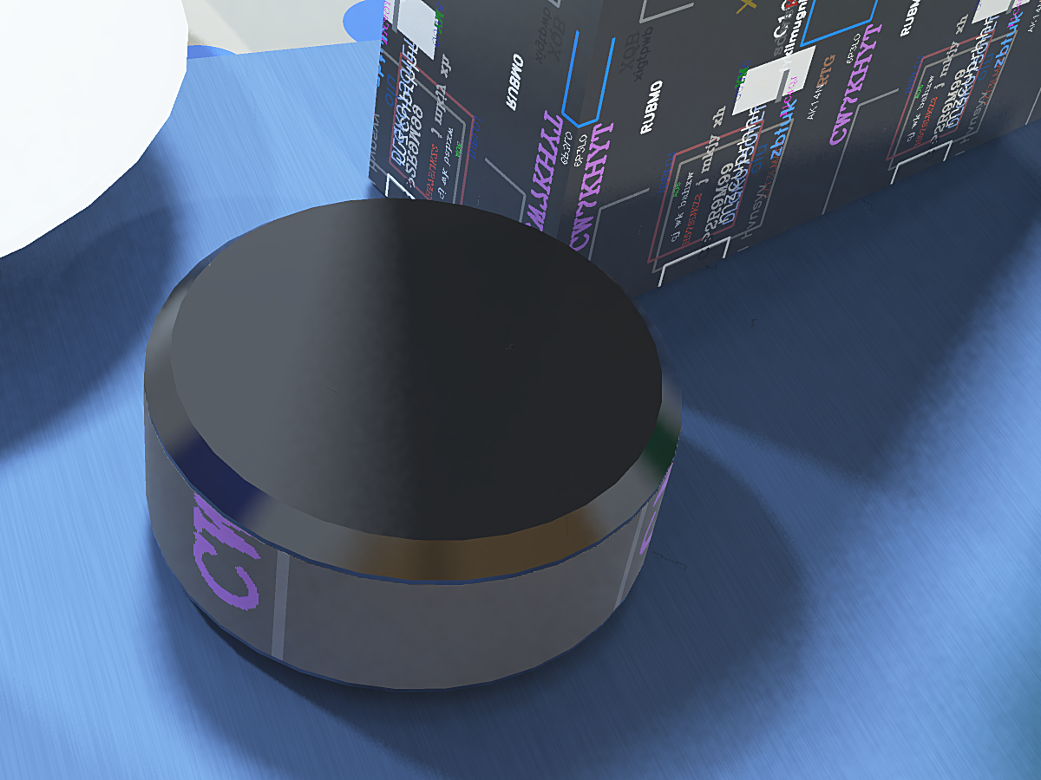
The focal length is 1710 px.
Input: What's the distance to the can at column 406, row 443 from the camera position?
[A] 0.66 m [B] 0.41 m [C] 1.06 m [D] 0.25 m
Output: D
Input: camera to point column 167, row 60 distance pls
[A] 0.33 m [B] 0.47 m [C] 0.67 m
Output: A
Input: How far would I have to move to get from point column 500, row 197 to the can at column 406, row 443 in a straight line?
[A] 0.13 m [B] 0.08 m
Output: B
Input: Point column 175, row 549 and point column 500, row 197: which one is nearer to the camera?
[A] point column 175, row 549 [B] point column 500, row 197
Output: A
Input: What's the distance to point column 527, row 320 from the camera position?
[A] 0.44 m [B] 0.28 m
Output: B
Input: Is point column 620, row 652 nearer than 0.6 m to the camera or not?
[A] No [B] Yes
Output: B
